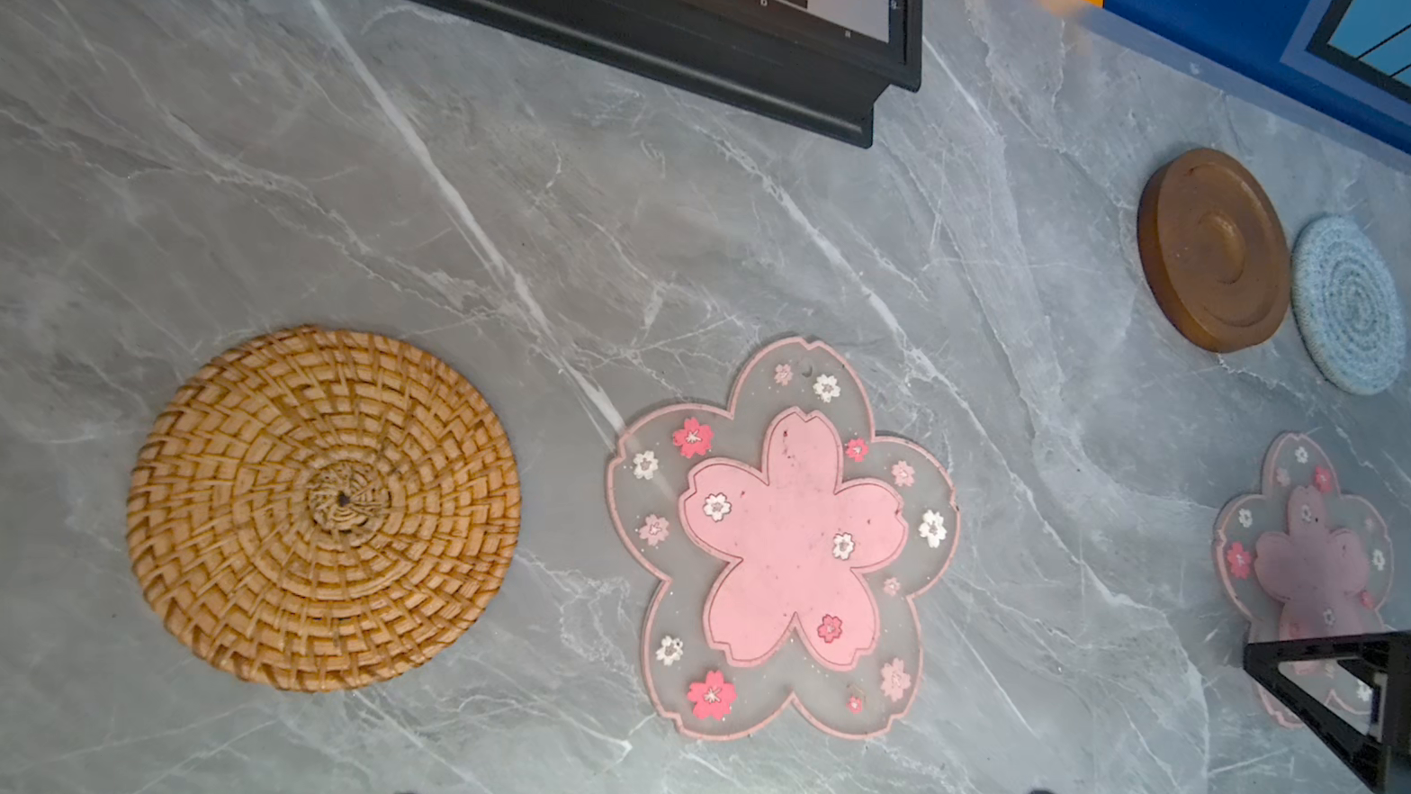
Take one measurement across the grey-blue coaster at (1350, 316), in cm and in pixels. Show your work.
Real size ≈ 10.9 cm
Edge pixels: (1317, 218), (1375, 392)
Size in pixels = √((1375 − 1317)² + (392 − 218)²) = 183 px
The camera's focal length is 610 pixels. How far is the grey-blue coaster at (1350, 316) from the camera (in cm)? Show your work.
Depth = focal length × real size ÷ size in pixels = 610 × 10.9 ÷ 183 = 36.3 cm
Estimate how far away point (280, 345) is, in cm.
19.2
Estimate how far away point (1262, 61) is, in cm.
40.6
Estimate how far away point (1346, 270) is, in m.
0.385
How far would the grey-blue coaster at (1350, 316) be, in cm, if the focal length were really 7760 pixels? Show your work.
Depth = focal length × real size ÷ size in pixels = 7760 × 10.9 ÷ 183 = 462.2 cm
